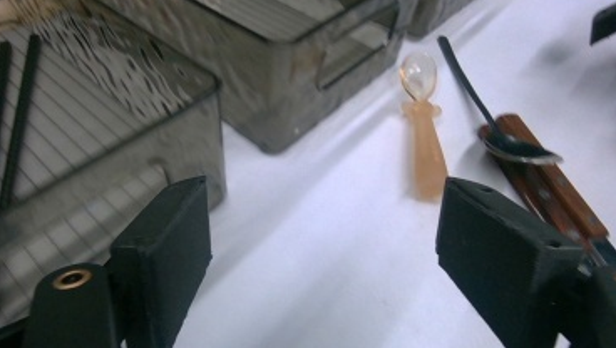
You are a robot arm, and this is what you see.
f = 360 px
Input: Can you tell how far pixel (158,156) is from the camera? [cm]
Output: 13.5
Input: Can you tell how far pixel (216,126) is from the camera? [cm]
Output: 15.4
Input: Can you tell how far pixel (464,136) is from the camera? [cm]
Output: 25.5
Input: Can you tell how far pixel (2,89) is from the camera? [cm]
Output: 22.9
